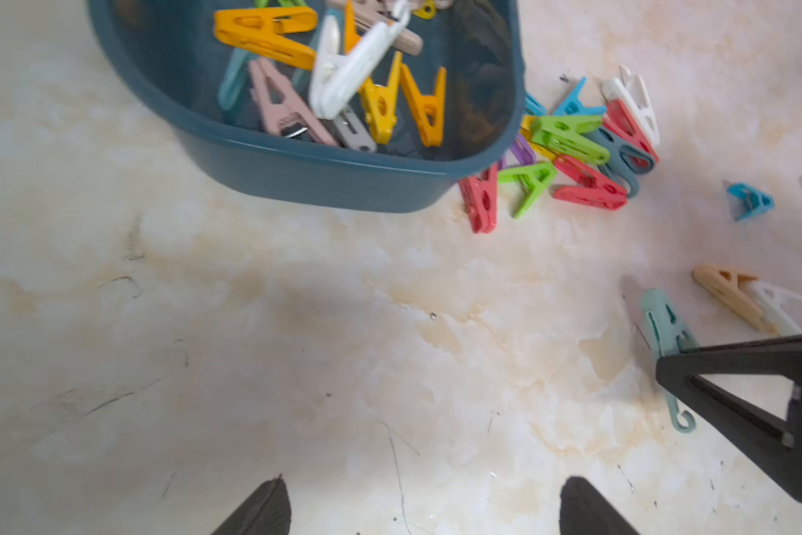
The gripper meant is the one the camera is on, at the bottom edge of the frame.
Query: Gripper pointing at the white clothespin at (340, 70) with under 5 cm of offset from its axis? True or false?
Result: False.
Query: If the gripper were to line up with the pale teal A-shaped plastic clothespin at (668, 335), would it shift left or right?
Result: right
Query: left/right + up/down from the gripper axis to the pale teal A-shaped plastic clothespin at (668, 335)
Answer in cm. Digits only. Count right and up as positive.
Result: (15.1, -2.9)
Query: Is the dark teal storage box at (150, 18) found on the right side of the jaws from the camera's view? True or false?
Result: False.
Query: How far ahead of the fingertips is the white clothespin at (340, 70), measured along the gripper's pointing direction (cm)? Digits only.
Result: 13.3
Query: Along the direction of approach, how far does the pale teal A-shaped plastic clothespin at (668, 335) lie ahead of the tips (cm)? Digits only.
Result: 12.5
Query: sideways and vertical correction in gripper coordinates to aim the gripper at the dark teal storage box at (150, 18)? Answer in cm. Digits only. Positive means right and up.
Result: (-10.5, 11.5)
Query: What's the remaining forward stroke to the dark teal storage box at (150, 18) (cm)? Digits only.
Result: 11.4
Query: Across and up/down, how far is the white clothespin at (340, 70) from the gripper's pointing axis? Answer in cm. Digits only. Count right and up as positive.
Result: (-3.5, 9.9)
